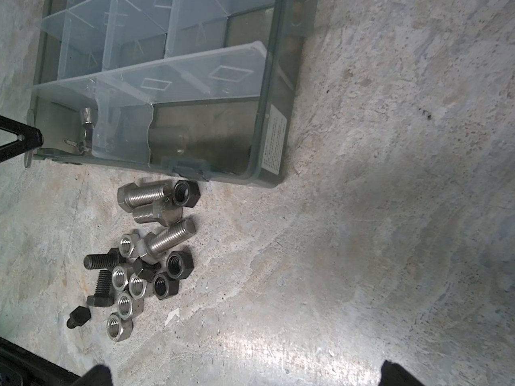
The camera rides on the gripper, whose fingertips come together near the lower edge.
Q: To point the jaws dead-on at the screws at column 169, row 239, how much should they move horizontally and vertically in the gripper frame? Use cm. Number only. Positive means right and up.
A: -5.9, -2.6
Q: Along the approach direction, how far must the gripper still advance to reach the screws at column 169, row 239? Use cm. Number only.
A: 13.8
